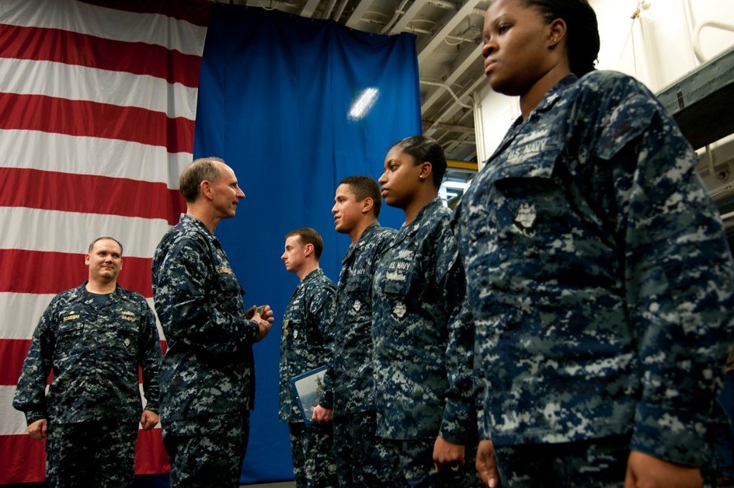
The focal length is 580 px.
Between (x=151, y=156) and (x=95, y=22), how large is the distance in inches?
46.0

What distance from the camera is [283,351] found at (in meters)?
2.92

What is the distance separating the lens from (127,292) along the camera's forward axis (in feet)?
10.1

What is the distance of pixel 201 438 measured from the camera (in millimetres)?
1730

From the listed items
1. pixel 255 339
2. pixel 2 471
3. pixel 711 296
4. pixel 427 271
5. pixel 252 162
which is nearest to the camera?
pixel 711 296

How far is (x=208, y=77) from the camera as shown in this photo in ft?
15.8

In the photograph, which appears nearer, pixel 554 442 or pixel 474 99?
pixel 554 442

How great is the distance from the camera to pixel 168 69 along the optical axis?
4710 mm

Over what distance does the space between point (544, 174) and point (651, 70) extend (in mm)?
3797

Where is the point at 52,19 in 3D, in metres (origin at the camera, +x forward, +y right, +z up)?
(4.45, -2.40, 1.71)

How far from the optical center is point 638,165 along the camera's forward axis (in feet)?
2.41

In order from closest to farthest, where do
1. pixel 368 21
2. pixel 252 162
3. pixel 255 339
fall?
1. pixel 255 339
2. pixel 252 162
3. pixel 368 21

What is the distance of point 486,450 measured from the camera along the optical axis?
3.25ft

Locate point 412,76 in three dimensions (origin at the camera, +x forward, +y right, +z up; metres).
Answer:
(5.51, 0.44, 1.59)

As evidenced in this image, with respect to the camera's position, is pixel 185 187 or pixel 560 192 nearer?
pixel 560 192

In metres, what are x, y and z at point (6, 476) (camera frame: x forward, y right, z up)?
(3.57, -2.21, -1.42)

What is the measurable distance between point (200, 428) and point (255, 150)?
336 cm

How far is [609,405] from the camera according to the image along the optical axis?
71 centimetres

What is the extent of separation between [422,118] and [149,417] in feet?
17.8

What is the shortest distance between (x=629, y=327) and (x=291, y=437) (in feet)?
7.59

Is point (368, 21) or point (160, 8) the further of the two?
point (368, 21)

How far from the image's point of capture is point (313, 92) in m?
5.14

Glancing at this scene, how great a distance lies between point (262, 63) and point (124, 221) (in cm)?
181
